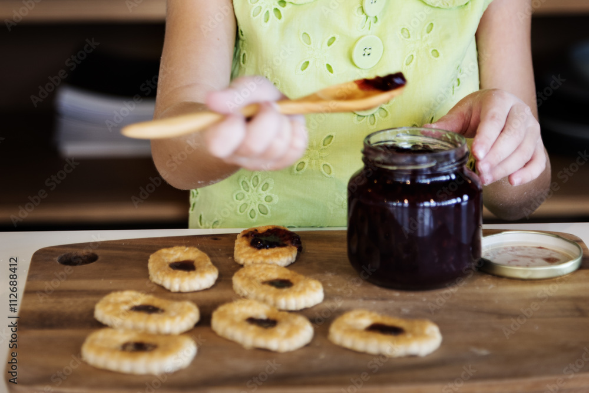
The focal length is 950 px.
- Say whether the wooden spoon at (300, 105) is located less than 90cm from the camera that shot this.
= yes
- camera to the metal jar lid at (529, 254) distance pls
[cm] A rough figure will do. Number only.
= 67
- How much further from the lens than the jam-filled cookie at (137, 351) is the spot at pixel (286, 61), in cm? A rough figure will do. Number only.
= 23
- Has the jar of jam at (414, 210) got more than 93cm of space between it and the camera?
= no
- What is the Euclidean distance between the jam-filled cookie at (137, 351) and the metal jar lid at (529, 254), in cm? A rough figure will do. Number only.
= 29
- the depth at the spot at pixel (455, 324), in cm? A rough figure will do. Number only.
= 58
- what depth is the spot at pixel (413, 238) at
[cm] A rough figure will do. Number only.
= 59
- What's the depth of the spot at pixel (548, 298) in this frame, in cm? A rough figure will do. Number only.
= 61
